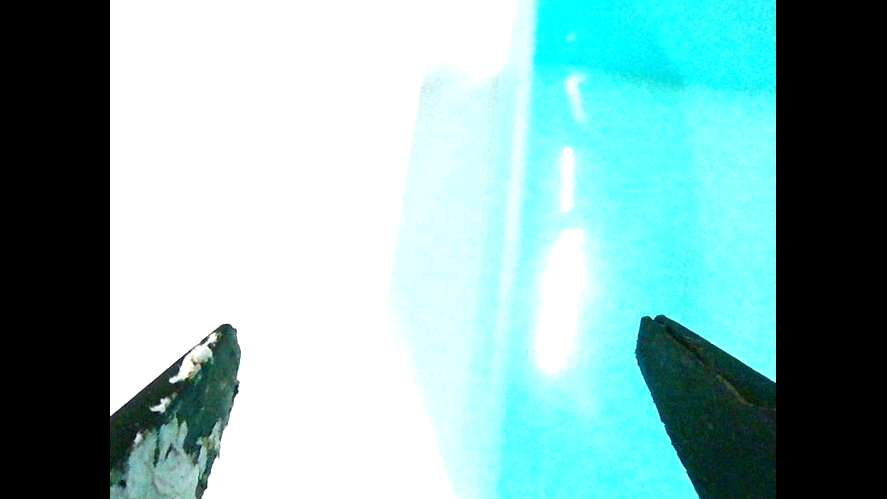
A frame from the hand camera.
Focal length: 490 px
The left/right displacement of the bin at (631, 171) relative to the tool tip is 10.1cm right.
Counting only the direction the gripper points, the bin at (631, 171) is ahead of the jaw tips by 13.4cm.
